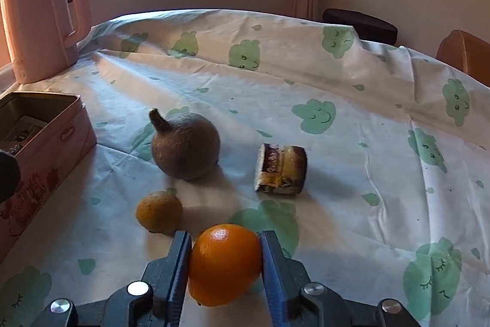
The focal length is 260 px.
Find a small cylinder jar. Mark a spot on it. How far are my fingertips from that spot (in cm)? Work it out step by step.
Where the fingertips would meet: at (224, 242), depth ≈ 12.9 cm
Small cylinder jar: at (280, 170), depth ≈ 15.9 cm
Forward = object depth - fingertip depth = 15.9 - 12.9 = 3.0 cm
Right of the fingertips ≈ 3.4 cm
Down from the fingertips ≈ -3.6 cm
Distance = √(forward² + right² + down²) = √(3.0² + 3.4² + (-3.6)²) = 5.8 cm
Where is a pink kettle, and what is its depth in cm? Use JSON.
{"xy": [41, 20], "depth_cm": 30.8}
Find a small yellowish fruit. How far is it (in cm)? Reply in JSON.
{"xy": [159, 210], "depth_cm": 14.5}
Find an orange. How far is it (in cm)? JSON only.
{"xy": [223, 262], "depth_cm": 10.3}
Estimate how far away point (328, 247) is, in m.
0.14
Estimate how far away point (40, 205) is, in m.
0.17
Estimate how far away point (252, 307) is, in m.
0.12
